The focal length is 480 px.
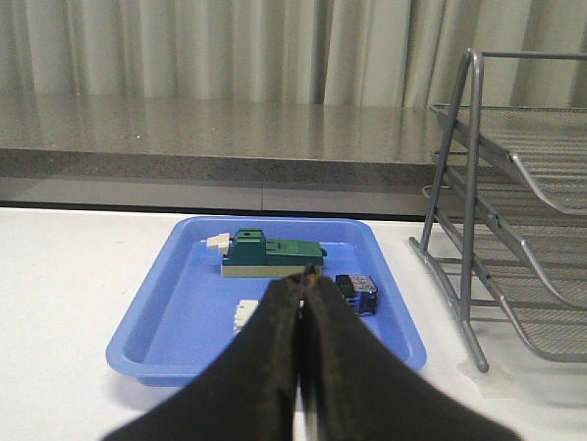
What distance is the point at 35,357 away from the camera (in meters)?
0.438

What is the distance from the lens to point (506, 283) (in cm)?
54.6

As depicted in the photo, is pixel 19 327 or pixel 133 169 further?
pixel 133 169

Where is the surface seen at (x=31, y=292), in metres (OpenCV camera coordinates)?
(-0.286, 0.078, 0.538)

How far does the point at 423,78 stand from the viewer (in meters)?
1.241

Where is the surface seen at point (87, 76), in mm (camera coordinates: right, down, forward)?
(-544, -382, 1273)

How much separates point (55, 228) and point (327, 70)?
31.77 inches

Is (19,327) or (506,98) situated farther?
(506,98)

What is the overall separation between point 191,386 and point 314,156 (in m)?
0.693

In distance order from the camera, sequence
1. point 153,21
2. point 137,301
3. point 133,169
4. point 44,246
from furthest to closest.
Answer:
1. point 153,21
2. point 133,169
3. point 44,246
4. point 137,301

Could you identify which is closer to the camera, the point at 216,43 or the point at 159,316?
the point at 159,316

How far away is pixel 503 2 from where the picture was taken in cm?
119.5

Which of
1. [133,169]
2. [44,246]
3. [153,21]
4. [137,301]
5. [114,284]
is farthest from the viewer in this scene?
[153,21]

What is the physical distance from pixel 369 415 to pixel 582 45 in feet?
4.661

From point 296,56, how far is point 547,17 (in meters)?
0.653

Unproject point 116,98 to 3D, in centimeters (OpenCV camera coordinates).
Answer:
(-45.4, -31.2, 123.2)

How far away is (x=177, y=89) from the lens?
1314 millimetres

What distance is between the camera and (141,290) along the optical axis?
0.490 metres

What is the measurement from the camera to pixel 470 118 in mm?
445

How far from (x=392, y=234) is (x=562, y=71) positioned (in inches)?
34.29

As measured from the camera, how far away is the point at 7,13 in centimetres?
122.7

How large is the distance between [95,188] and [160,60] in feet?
2.065

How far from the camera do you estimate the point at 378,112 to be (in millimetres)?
1176
